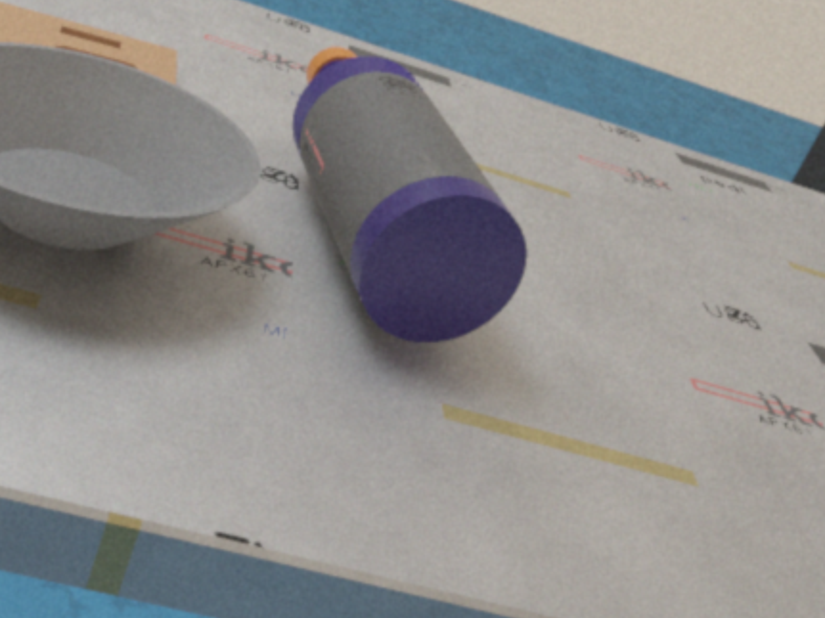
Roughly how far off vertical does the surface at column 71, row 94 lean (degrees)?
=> 45°
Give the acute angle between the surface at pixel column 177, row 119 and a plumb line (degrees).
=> 44°
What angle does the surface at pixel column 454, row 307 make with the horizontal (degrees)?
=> 90°
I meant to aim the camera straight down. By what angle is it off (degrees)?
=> 62°
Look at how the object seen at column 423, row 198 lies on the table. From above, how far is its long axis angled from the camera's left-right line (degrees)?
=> 73°
